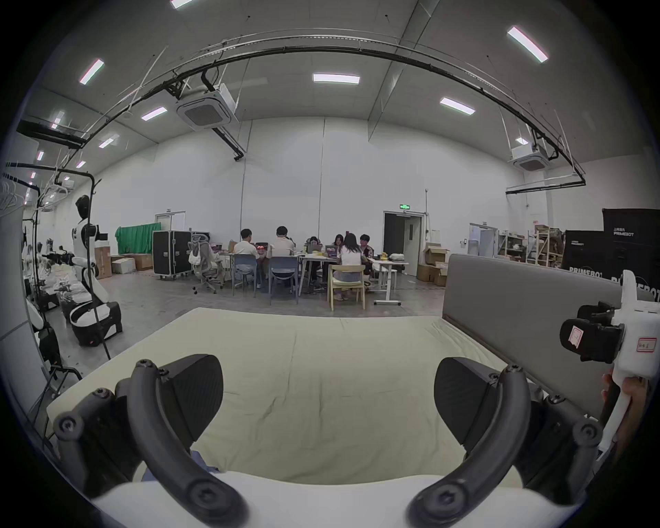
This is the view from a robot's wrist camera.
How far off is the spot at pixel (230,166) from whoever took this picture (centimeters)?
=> 561 centimeters.
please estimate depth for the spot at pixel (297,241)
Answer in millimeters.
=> 6037 millimeters.
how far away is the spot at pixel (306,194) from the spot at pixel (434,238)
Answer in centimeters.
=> 463 centimeters.
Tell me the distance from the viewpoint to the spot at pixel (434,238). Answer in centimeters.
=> 624 centimeters.
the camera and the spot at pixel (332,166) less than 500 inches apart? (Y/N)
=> Y.
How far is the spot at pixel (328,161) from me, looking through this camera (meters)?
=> 5.78 meters.
